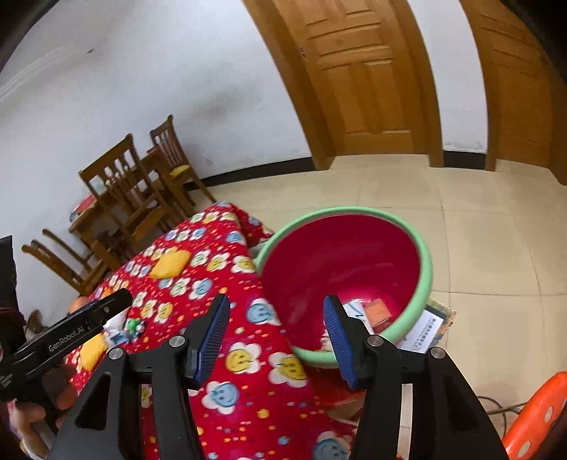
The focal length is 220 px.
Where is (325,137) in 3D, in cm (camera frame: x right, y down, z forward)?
(36.3, -82.3, 154.3)

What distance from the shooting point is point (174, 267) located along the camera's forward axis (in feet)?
1.084

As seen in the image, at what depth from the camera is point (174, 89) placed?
1503mm

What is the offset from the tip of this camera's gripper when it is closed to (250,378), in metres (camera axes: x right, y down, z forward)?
(-0.026, 0.085, 0.038)

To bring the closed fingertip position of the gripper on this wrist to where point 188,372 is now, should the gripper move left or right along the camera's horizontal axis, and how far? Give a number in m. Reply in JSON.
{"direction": "left", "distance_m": 0.032}

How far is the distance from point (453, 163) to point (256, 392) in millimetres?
1618

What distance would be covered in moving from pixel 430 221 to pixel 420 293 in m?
0.928

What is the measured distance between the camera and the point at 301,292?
16.55 inches

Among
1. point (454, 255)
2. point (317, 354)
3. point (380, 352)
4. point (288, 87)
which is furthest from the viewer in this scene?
point (288, 87)

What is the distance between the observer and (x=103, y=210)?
97.1 centimetres

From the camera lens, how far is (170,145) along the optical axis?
162.5cm

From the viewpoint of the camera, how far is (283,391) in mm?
148

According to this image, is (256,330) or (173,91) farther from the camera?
(173,91)

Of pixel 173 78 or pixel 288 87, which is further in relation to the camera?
pixel 173 78

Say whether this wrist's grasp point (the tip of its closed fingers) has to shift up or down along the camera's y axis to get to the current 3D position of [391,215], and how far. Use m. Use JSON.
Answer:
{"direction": "up", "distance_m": 0.074}

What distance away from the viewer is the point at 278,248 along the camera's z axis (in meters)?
0.349

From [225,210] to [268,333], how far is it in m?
0.306

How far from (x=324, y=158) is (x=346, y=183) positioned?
1.059 feet

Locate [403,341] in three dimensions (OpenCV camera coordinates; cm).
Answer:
(25.3, 20.0, 35.7)

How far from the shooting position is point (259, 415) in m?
0.137

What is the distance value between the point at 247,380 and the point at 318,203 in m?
1.250

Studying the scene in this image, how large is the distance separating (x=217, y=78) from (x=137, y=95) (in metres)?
1.203

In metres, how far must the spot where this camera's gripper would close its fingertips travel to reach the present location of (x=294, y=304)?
0.299

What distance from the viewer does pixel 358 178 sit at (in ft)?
4.461

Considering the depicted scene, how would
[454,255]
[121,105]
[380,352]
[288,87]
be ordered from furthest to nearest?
[121,105] → [288,87] → [454,255] → [380,352]

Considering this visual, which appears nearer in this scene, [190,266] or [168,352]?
[168,352]

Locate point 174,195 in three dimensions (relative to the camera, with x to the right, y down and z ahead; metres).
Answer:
(-0.762, -0.341, 1.450)
